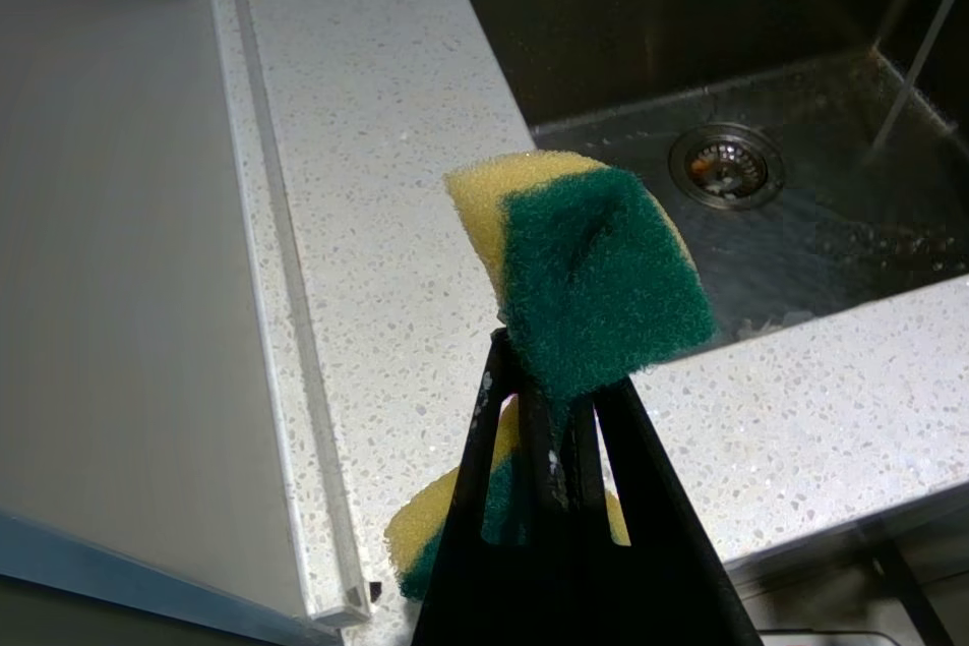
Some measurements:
- object width the drain (centimeters): 11
